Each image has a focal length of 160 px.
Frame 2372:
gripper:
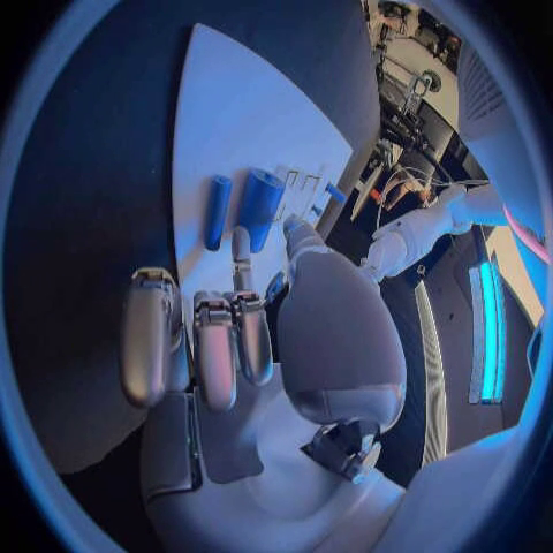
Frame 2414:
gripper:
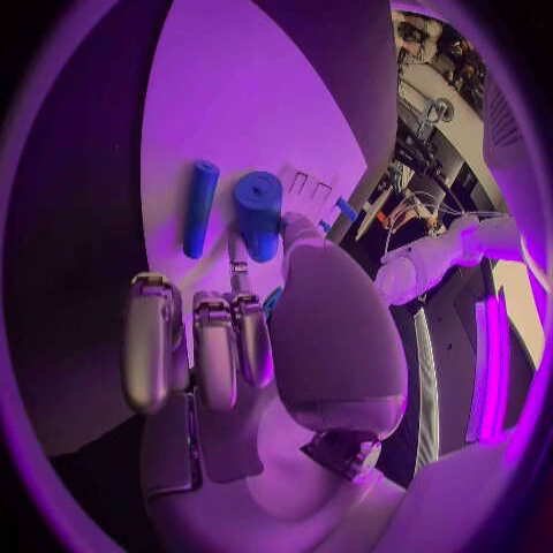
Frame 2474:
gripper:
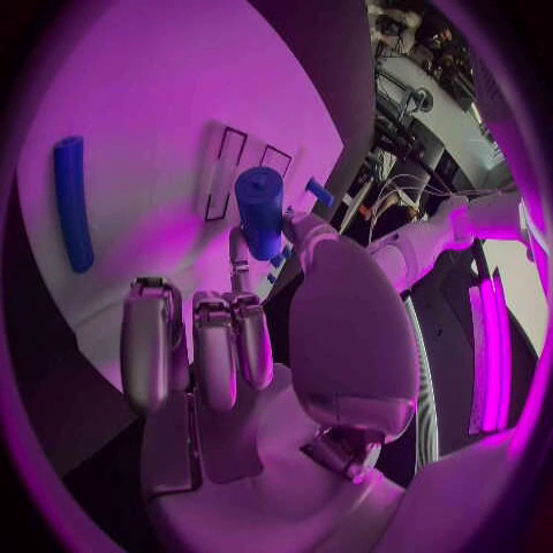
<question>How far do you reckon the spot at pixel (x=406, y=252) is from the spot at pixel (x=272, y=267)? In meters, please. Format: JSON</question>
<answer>{"answer_m": 0.30}</answer>
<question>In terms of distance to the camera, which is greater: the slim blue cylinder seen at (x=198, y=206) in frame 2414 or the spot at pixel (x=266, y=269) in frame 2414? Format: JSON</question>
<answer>{"answer": "spot at pixel (x=266, y=269) in frame 2414"}</answer>
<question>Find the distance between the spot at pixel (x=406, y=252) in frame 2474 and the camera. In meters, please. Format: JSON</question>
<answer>{"answer_m": 0.27}</answer>
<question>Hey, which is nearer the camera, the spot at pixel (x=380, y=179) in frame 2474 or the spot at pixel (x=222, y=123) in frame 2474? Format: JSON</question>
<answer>{"answer": "spot at pixel (x=222, y=123) in frame 2474"}</answer>
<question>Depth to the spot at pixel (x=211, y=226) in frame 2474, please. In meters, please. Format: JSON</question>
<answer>{"answer_m": 0.13}</answer>
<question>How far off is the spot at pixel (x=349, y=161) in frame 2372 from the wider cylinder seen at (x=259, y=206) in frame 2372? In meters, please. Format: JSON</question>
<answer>{"answer_m": 0.35}</answer>
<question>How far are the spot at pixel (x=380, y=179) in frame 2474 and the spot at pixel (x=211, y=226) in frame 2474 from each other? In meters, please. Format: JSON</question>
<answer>{"answer_m": 1.47}</answer>
